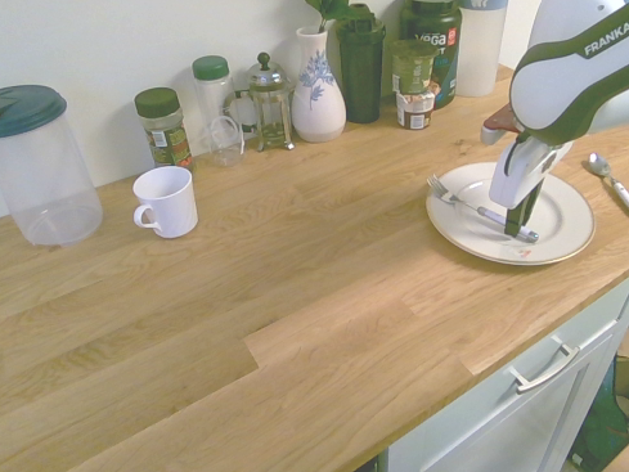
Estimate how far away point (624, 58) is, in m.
0.41
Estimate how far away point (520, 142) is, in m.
0.58
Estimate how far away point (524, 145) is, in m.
0.60
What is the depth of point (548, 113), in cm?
47.1
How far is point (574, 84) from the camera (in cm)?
44.6
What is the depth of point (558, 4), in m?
0.54
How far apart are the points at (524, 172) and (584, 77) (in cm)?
17.7
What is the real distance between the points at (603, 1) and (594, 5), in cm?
0.9
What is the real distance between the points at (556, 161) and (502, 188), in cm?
13.5
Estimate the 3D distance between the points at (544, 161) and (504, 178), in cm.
8.2
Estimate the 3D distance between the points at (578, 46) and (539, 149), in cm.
19.0
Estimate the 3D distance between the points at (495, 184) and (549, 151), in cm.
10.3
